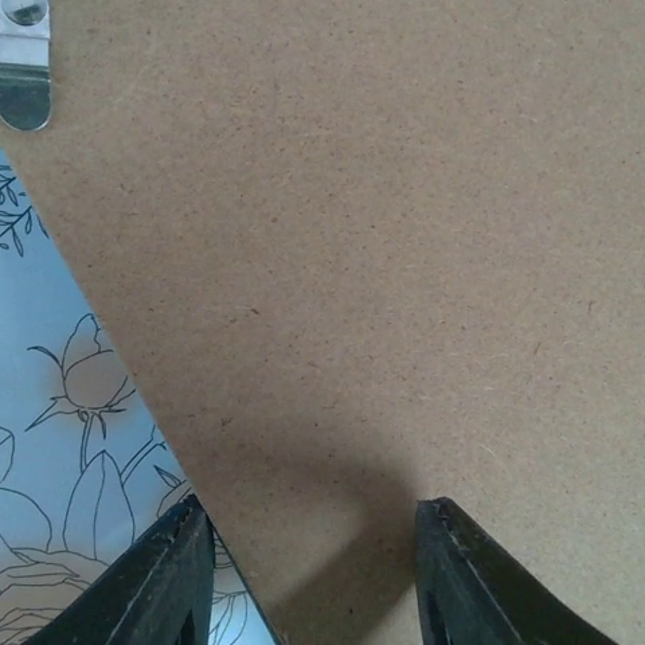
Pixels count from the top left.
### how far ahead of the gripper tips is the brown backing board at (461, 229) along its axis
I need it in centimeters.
3.3 cm

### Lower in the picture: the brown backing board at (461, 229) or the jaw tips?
The jaw tips

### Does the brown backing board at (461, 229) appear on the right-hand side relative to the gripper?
Yes

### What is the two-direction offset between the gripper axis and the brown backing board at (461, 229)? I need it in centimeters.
2.7 cm to the right; 4.2 cm up

